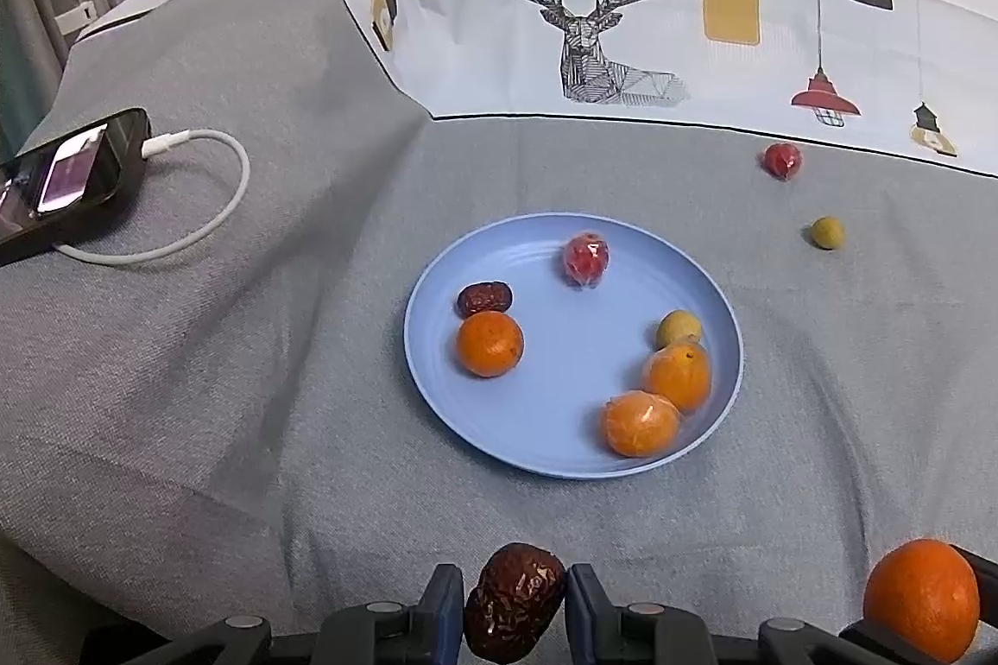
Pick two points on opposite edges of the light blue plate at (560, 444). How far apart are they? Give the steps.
Real size ≈ 19.9 cm
Edge pixels: (403, 335), (741, 357)
Apparent size = √((741 − 403)² + (357 − 335)²) = 339 px
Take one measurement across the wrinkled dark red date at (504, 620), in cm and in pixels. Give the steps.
Real size ≈ 2.9 cm
Edge pixels: (484, 660), (541, 548)
Apparent size = √((541 − 484)² + (660 − 548)²) = 126 px
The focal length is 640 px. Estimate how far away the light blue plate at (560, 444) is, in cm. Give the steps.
Distance = focal length × real size / apparent size = 640 × 19.9 / 339 = 37.6 cm
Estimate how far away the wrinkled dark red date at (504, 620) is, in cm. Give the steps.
Distance = focal length × real size / apparent size = 640 × 2.9 / 126 = 14.7 cm
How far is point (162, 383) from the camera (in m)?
0.21
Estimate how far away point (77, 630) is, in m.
0.21
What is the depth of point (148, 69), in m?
0.28
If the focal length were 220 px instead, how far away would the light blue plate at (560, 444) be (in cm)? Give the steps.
Distance = focal length × real size / apparent size = 220 × 19.9 / 339 = 12.9 cm
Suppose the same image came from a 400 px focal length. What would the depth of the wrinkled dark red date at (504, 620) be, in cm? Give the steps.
Distance = focal length × real size / apparent size = 400 × 2.9 / 126 = 9.2 cm
